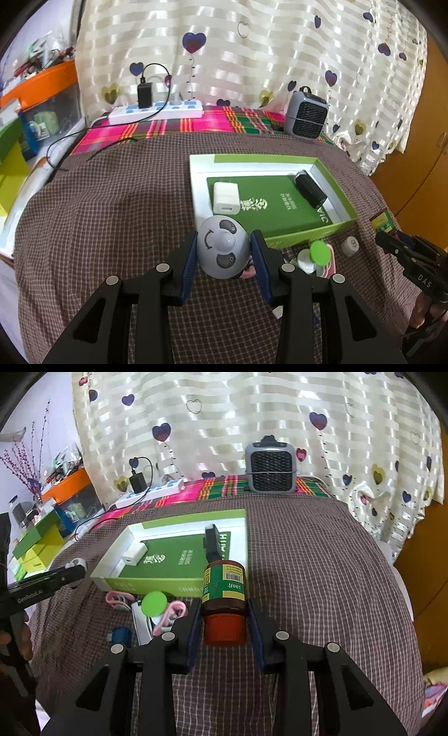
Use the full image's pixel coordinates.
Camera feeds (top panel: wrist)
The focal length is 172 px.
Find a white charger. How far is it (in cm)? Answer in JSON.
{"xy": [226, 197], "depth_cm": 21.3}
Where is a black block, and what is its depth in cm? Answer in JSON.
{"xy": [309, 188], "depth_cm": 24.8}
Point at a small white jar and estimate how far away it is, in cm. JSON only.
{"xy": [349, 246], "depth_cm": 18.6}
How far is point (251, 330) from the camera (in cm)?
12.7
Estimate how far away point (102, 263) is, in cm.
14.6
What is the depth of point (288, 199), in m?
0.254
